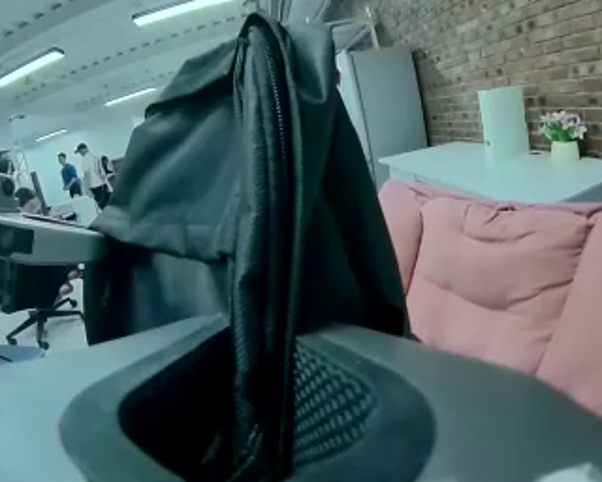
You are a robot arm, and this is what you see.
Question: Give me the depth of the point at <416, 324>.
Answer: approx. 0.7 m

Question: Say the depth of the point at <128, 89>.
Answer: approx. 3.1 m

Question: Distance between the point at <503, 83> and the point at <232, 25> please
Answer: approx. 3.5 m

